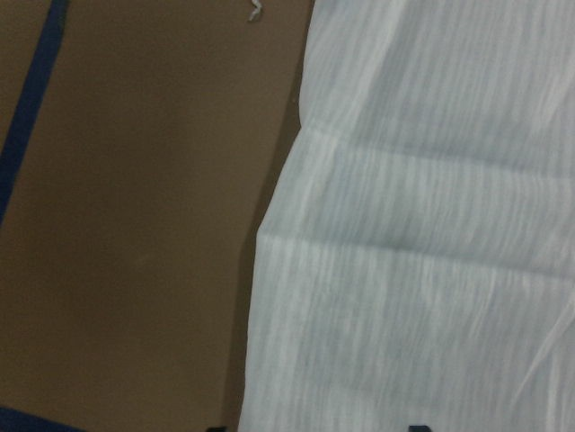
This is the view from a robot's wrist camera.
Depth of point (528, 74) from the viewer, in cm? 17.1 centimeters or so.
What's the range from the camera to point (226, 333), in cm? I'd estimate 16.8 centimeters.
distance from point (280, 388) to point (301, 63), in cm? It's about 13.1 centimeters.
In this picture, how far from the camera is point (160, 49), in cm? Estimated at 17.8 centimeters.
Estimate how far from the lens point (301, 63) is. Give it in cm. About 17.6 centimeters.
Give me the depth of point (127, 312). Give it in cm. The depth is 16.9 centimeters.
